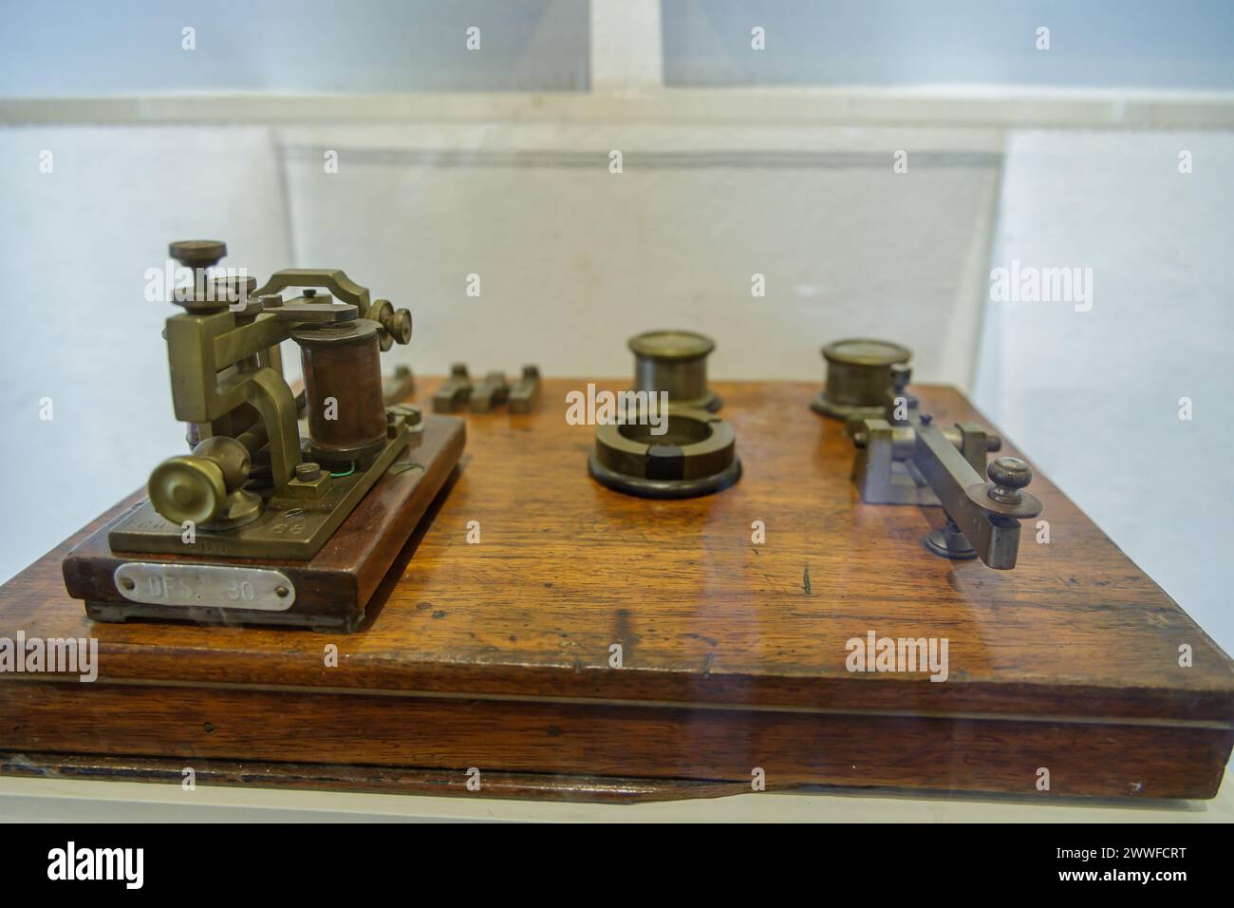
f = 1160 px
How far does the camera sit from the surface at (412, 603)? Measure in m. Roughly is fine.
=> Approximately 0.39 m
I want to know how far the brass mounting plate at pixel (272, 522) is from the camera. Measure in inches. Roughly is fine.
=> Approximately 15 in
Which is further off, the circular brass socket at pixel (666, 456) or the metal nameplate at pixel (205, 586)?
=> The circular brass socket
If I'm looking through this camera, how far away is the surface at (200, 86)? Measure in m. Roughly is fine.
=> Approximately 0.64 m
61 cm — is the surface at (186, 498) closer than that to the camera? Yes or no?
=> Yes
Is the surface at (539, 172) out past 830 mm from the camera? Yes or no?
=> No
